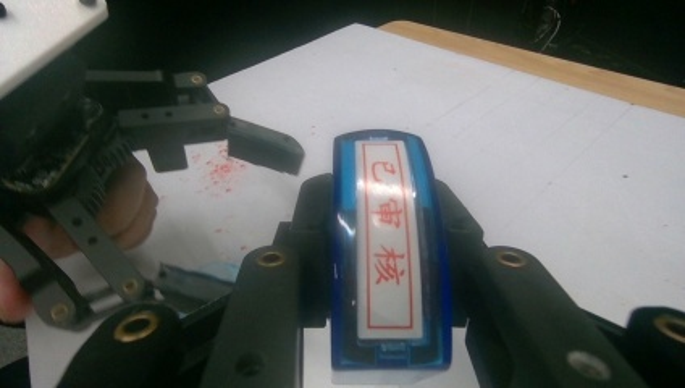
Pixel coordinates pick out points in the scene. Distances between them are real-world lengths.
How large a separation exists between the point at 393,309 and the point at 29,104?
5.95 inches

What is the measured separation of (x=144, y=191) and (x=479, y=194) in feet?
0.739

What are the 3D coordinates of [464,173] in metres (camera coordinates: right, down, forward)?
(0.099, -0.016, 0.284)

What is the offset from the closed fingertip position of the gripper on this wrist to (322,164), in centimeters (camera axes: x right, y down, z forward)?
(-2.6, -3.3, 20.1)

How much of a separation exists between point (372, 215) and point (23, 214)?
0.465 ft

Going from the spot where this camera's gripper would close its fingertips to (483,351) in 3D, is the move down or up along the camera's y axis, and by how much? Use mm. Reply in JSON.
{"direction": "down", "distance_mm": 23}

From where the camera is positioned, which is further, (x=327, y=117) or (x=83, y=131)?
(x=327, y=117)

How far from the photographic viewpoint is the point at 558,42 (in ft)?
5.381

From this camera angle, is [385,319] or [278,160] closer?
[385,319]

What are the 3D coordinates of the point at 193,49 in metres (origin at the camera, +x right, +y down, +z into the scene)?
(-0.278, -0.270, 0.652)

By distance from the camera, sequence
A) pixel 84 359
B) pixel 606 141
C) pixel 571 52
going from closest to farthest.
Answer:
pixel 84 359, pixel 606 141, pixel 571 52

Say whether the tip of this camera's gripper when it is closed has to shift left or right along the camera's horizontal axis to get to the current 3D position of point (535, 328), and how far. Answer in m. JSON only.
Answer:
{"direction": "right", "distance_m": 0.021}

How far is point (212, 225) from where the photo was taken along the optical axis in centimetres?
27.2

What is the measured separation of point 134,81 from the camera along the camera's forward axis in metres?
0.163

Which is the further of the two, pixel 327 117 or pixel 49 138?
pixel 327 117

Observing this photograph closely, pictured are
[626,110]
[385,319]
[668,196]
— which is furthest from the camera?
[626,110]

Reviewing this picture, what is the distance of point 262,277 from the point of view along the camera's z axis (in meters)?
0.066

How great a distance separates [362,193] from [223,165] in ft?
0.883

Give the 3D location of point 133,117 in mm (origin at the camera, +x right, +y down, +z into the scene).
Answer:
(-95, -35, 159)

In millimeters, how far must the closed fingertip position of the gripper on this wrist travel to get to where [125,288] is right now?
95

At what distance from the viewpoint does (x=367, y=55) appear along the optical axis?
470 millimetres

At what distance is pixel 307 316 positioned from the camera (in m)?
0.079

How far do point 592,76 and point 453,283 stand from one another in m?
0.449

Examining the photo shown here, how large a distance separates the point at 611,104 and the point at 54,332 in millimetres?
484

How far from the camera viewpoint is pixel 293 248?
0.079 meters

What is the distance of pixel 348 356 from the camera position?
0.074m

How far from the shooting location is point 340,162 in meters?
0.091
